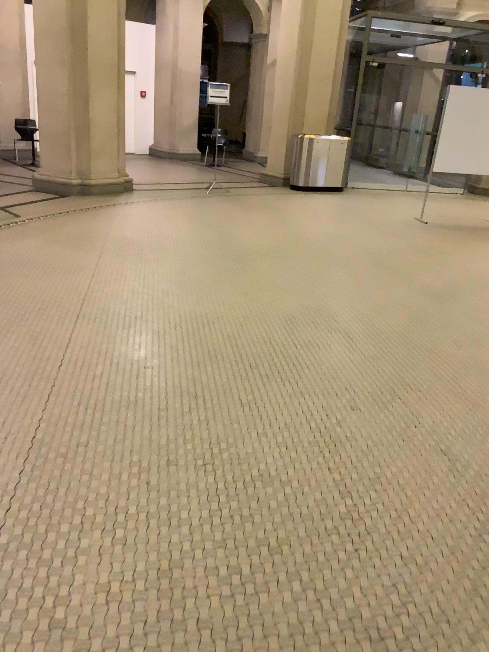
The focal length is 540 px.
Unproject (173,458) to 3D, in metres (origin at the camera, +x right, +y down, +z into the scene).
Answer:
(-0.31, 0.61, 2.38)

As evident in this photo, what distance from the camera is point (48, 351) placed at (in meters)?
3.24

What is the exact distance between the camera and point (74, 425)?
255 cm

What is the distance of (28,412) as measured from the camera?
8.59ft

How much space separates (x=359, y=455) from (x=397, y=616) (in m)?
0.85

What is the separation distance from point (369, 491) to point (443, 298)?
295cm

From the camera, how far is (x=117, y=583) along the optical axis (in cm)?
174

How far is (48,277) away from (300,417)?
8.83 feet

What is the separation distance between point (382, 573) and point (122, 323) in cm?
242

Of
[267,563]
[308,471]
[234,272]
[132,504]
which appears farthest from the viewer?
[234,272]

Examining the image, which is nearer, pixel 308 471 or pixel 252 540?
pixel 252 540

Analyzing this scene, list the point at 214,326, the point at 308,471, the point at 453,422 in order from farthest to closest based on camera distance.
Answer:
1. the point at 214,326
2. the point at 453,422
3. the point at 308,471

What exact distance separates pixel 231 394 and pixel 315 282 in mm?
2199

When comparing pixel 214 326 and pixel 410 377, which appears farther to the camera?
pixel 214 326

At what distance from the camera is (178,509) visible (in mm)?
2078

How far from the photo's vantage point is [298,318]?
4082mm

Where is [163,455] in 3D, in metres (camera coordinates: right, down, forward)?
(-0.35, 0.60, 2.38)

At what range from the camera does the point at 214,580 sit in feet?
5.87

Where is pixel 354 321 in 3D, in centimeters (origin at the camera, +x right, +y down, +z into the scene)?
(84, 2, 412)

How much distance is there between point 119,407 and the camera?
272 cm

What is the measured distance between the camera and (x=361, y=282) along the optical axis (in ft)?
16.4

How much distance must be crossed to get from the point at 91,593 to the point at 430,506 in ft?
4.42
